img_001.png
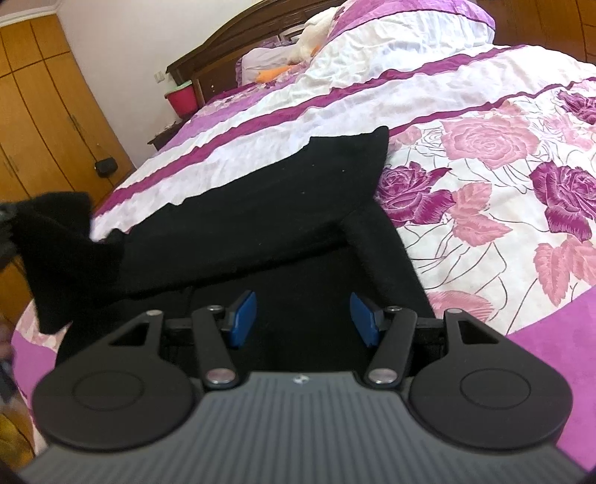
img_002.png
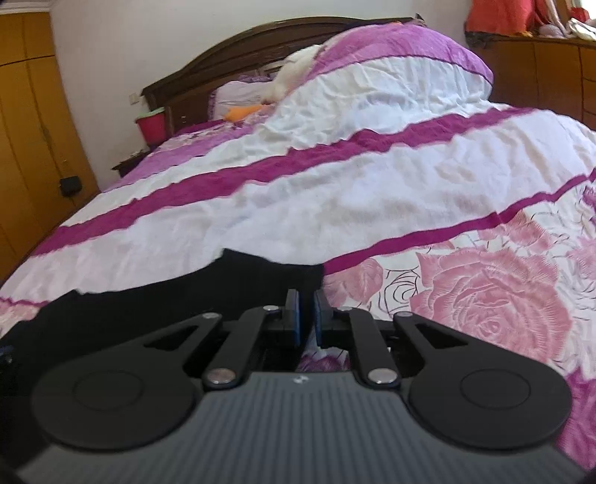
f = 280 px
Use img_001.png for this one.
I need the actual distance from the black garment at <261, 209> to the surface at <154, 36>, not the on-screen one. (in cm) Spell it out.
two hundred forty-three centimetres
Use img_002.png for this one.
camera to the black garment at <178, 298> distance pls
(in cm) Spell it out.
twenty-three centimetres
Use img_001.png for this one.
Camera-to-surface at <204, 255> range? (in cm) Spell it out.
twenty-six centimetres
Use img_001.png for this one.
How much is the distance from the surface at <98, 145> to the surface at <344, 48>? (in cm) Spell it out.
two hundred forty-one centimetres
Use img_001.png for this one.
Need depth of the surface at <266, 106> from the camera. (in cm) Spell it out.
seventy-four centimetres
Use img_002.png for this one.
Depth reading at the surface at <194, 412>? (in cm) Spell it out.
four centimetres
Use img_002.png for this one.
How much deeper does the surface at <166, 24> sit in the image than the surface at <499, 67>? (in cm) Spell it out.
twenty-three centimetres
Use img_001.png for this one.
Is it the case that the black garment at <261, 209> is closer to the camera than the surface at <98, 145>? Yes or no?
yes
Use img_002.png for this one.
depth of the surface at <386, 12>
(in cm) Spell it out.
one hundred forty-eight centimetres
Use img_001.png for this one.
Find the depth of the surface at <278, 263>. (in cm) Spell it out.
twenty-two centimetres
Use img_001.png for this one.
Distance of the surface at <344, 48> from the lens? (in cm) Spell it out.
seventy centimetres
